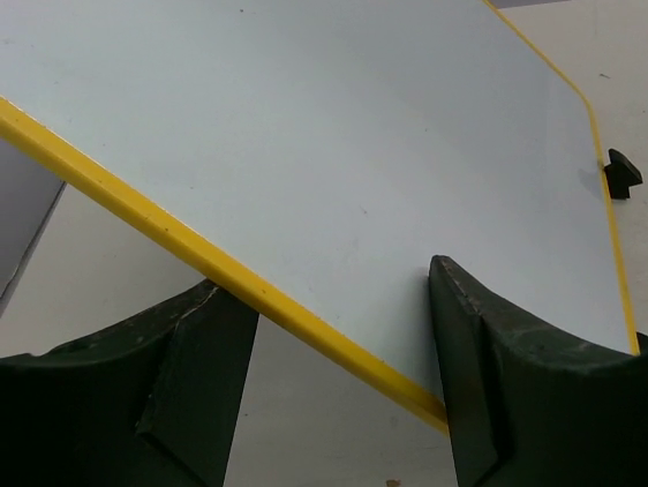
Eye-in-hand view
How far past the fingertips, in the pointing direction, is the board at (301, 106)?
About 37 millimetres.

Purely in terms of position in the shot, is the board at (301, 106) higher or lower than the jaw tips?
Higher.

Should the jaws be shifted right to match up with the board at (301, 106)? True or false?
false

